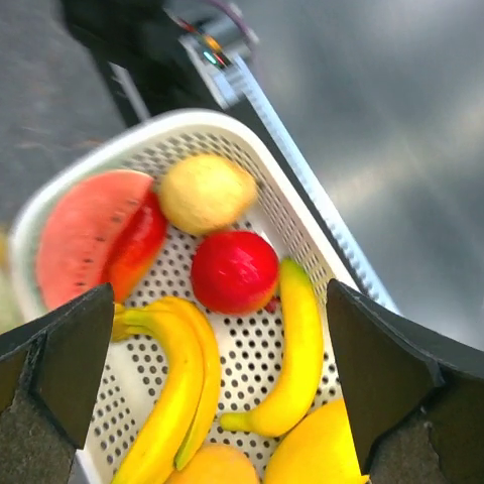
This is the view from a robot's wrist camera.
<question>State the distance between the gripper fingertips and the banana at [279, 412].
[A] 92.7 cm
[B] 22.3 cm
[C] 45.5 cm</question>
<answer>B</answer>
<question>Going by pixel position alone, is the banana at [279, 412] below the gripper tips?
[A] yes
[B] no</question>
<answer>A</answer>
